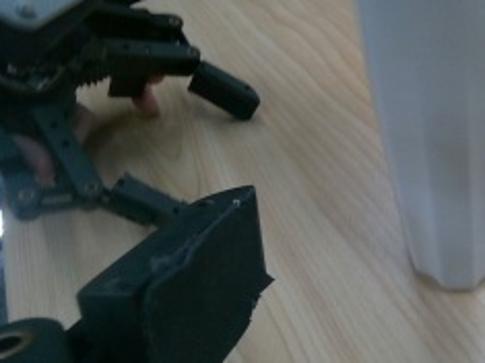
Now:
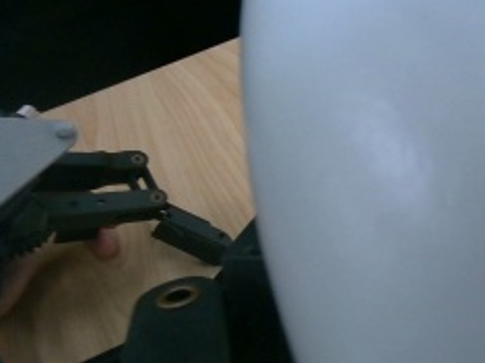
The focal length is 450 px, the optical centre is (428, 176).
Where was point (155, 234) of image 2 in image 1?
[191, 87]
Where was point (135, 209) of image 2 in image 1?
[174, 59]
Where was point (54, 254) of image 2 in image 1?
[106, 121]
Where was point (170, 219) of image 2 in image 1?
[203, 70]
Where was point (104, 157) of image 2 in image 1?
[147, 16]
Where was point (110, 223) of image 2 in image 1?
[154, 74]
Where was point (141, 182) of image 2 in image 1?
[178, 43]
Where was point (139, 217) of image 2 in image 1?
[177, 71]
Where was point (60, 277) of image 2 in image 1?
[113, 135]
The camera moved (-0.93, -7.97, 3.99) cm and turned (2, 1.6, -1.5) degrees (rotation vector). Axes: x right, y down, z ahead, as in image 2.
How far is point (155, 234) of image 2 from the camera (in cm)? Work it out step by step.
Same point in image 1: (191, 87)
Lens distortion: small
Corrected for the turn = (191, 87) rotated by (-2, -1.6, 1.5) degrees = (179, 96)
Disparity in y = 96 − 234 = -138 px
Pixels from centre = 96 − 176 = -80 px
Depth = (focal length × move down − pixels from centre × move ahead) ÷ disparity = (450 × (-7.97) − (-80) × 3.99) ÷ (-138) = (-3586.5 − (-319.2)) ÷ (-138) = -3267.3 ÷ (-138) = 23.7 cm
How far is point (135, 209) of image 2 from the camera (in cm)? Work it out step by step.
Same point in image 1: (174, 59)
Lens distortion: small
Corrected for the turn = (174, 59) rotated by (-2, -1.6, 1.5) degrees = (162, 67)
Disparity in y = 67 − 209 = -142 px
Pixels from centre = 67 − 176 = -109 px
Depth = (focal length × move down − pixels from centre × move ahead) ÷ disparity = (450 × (-7.97) − (-109) × 3.99) ÷ (-142) = (-3586.5 − (-434.91)) ÷ (-142) = -3151.59 ÷ (-142) = 22.2 cm
